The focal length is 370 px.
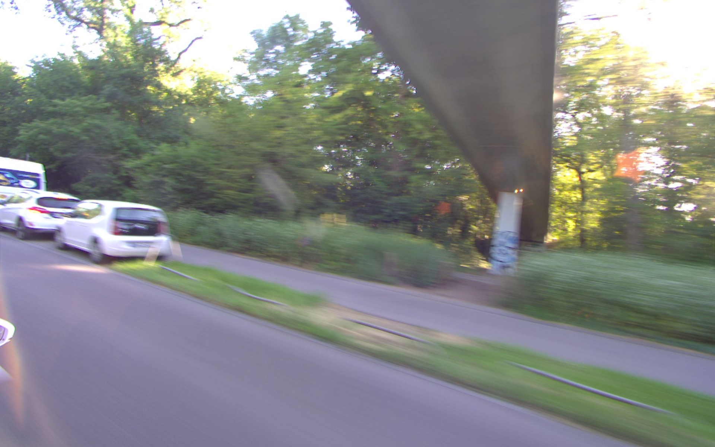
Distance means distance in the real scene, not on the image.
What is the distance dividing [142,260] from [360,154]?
14204 millimetres

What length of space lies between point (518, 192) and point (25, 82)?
27.0m

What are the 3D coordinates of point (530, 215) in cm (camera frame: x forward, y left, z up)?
(2900, -1356, 135)

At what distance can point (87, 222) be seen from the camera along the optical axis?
9.12 metres

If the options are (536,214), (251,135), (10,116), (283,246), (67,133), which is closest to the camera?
(283,246)

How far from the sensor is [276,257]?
12080 millimetres

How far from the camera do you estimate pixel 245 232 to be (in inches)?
504

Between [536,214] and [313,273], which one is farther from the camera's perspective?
[536,214]

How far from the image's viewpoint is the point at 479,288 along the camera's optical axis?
13.0m

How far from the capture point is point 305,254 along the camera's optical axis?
11.8m

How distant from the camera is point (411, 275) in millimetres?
11389

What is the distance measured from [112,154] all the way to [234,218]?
1017 cm

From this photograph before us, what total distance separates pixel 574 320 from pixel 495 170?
1046 cm

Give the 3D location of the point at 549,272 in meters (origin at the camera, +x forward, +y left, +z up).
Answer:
(8.23, -4.27, -0.85)

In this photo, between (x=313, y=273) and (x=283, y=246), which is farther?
(x=283, y=246)

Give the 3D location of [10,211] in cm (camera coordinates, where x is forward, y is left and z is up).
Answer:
(1165, 1104, 67)

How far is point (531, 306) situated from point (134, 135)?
23551mm

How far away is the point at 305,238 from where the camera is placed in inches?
444

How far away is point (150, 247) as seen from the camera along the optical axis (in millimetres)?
9245

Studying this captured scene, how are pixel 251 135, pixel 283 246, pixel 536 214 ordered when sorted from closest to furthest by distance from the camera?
pixel 283 246, pixel 251 135, pixel 536 214

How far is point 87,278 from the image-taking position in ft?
23.4

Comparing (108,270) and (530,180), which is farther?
(530,180)

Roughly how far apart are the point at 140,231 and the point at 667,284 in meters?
11.7
